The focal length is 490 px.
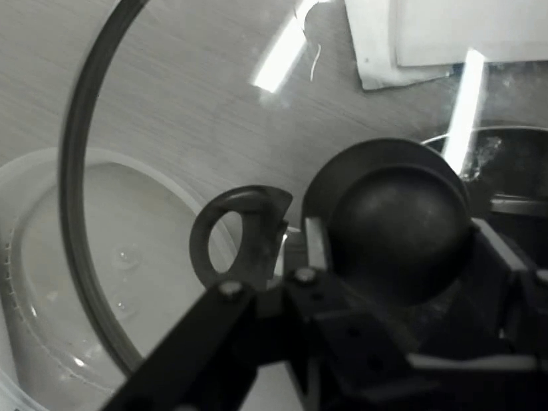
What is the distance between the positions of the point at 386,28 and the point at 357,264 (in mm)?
246

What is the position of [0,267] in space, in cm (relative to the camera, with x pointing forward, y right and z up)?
(49.0, -26.3, -5.9)

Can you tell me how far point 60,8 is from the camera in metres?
0.419

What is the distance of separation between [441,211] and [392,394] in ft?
0.275

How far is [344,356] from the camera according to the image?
9.0 cm

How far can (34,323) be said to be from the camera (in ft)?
1.643

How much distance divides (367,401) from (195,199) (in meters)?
0.358

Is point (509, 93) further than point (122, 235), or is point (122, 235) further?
point (122, 235)

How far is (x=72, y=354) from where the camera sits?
19.64 inches

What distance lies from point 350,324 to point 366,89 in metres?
0.295

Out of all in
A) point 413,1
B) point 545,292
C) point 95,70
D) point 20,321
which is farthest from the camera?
point 20,321

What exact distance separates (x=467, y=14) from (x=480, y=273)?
9.57 inches

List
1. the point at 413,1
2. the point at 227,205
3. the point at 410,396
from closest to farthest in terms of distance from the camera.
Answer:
1. the point at 410,396
2. the point at 227,205
3. the point at 413,1

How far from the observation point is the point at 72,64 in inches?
16.83

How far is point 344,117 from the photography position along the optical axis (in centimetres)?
38.2

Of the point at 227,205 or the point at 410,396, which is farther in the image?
the point at 227,205

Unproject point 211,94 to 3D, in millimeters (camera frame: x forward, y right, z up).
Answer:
(404, -51, 91)

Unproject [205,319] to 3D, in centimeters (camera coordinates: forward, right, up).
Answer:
(10.8, -1.5, -2.5)

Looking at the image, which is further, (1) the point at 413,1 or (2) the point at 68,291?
(2) the point at 68,291

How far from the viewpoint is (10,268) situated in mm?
490

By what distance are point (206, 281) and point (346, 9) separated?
0.708 feet

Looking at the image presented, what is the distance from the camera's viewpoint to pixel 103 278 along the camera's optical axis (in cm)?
46.5

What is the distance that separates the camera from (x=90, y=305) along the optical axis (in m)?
0.210
